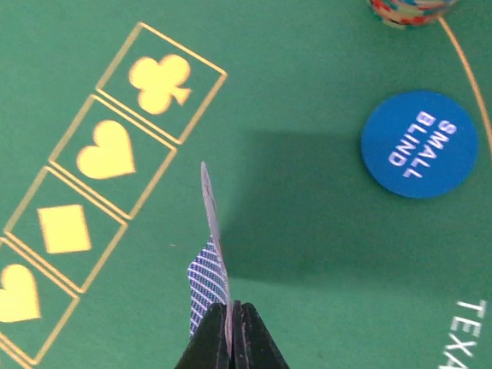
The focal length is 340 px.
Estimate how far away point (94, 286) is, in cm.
16.9
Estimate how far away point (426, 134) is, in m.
0.148
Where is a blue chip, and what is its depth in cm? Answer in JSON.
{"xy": [420, 139], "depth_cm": 14.8}
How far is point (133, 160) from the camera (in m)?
0.170
